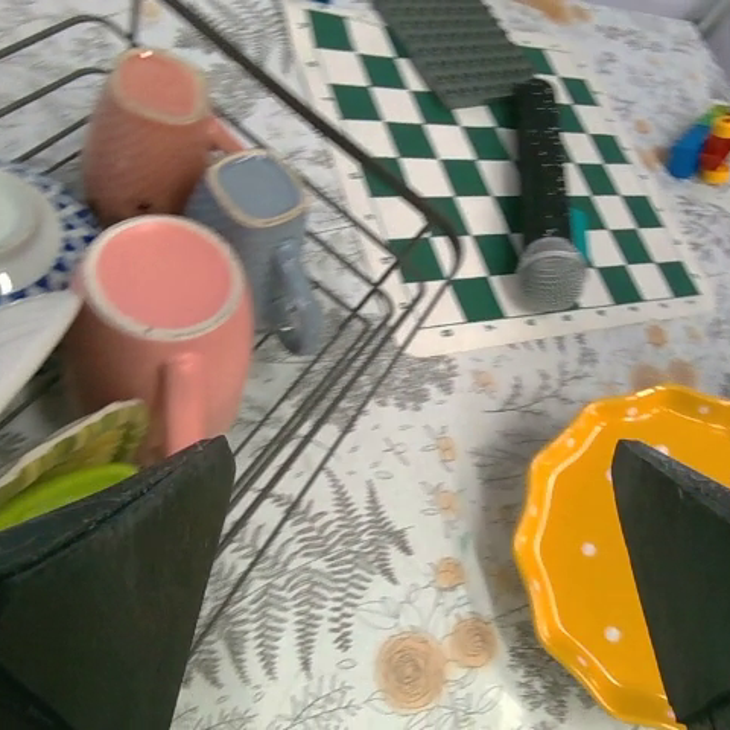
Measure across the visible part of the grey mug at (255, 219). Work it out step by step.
Real size ≈ 9.1 cm
Edge pixels: (217, 160), (323, 323)
Size in the image = √((323 - 217)² + (323 - 160)²) = 194 px
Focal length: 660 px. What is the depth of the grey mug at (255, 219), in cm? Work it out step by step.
Depth = focal length × real size / size in the image = 660 × 9.1 / 194 = 31.0 cm
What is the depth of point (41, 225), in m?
0.30
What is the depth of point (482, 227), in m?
0.51
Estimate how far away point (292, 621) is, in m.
0.34
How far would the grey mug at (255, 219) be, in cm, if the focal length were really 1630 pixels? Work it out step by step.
Depth = focal length × real size / size in the image = 1630 × 9.1 / 194 = 76.5 cm
